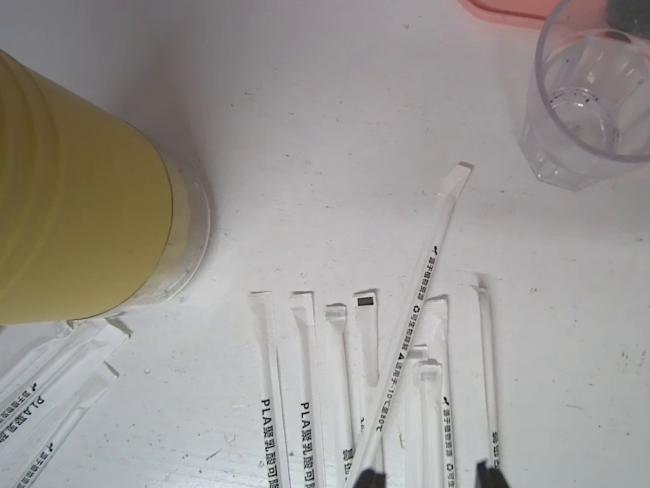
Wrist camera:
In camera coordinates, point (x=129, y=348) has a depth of 309 millimeters.
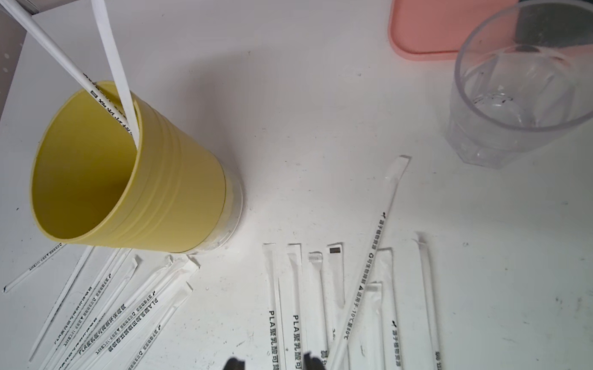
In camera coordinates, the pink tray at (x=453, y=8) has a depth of 316 millimeters.
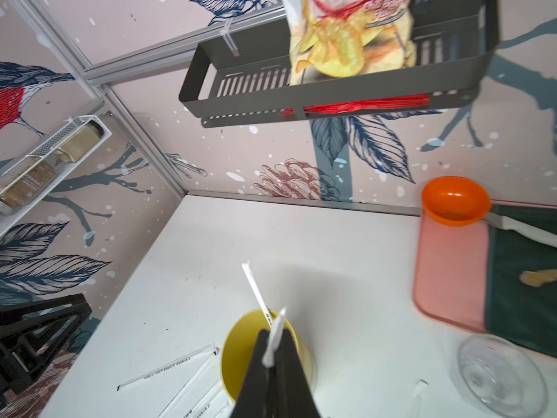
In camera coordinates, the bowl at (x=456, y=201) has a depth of 507 millimeters.
